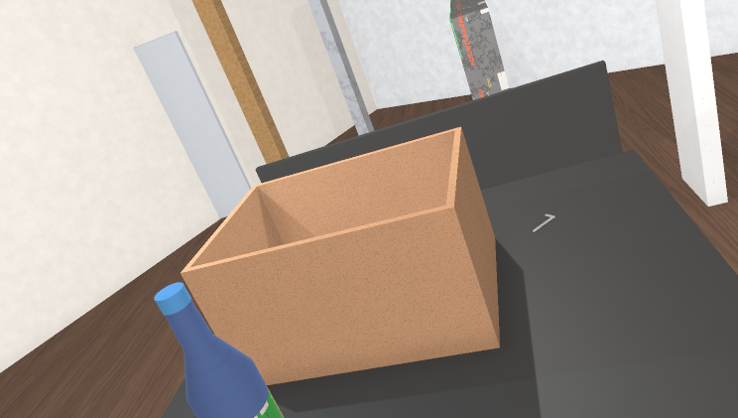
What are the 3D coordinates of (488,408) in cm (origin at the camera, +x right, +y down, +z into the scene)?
(14.3, 23.9, 68.6)

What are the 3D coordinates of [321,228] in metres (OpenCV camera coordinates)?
(-0.089, 0.038, 1.079)

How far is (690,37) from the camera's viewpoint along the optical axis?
1777 mm

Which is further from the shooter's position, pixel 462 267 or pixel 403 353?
pixel 403 353

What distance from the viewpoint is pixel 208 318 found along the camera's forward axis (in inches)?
33.09

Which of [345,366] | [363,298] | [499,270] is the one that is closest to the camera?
[363,298]

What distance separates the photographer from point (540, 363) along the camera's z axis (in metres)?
0.72

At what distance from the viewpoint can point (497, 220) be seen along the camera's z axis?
1091 millimetres

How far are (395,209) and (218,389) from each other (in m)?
0.54

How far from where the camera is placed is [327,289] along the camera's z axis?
2.558ft

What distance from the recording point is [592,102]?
1.30m

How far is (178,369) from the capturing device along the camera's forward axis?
229.0 cm

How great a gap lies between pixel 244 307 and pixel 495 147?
794 mm

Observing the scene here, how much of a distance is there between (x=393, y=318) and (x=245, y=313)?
21.5cm

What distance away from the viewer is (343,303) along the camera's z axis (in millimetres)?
786

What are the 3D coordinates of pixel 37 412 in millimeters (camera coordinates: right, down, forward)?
(-1377, 844, 2381)

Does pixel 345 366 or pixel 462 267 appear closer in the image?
pixel 462 267

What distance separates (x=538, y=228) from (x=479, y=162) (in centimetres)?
42.1

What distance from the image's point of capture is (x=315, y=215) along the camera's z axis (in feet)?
3.51

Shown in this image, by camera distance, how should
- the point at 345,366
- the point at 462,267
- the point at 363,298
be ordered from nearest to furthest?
the point at 462,267 → the point at 363,298 → the point at 345,366

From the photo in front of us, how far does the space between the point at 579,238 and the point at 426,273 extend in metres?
0.34

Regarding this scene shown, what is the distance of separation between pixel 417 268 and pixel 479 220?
0.19 meters
